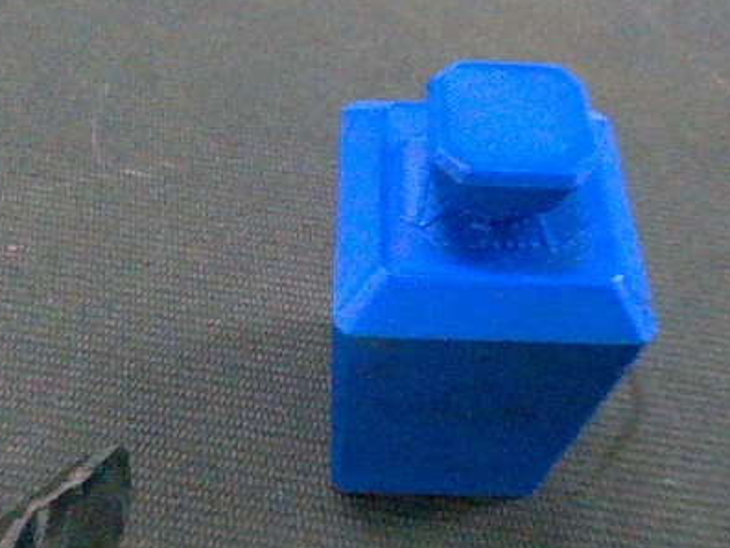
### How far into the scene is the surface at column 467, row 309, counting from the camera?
approx. 104 mm

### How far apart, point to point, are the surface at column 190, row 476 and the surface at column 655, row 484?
approx. 105 mm

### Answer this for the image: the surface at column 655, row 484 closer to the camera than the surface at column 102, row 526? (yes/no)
no

